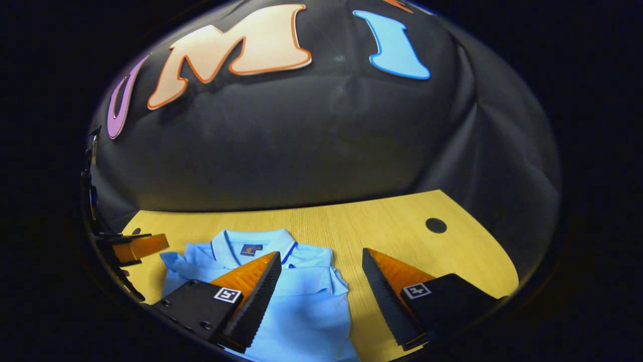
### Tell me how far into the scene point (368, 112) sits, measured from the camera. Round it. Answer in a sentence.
Judging by eye, point (368, 112) is 0.28 m from the camera.

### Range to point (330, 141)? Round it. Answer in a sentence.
From where the picture was taken, point (330, 141) is about 0.30 m away.

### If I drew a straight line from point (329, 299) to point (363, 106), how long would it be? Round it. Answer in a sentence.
As the crow flies, point (329, 299) to point (363, 106) is 0.38 m.

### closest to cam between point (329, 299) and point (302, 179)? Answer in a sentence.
Of point (329, 299) and point (302, 179), nearest the camera position is point (329, 299).

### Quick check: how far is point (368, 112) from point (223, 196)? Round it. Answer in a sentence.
Between point (368, 112) and point (223, 196), the distance is 0.38 m.

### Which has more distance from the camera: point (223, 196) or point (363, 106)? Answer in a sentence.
Of point (363, 106) and point (223, 196), the one farther from the camera is point (223, 196).

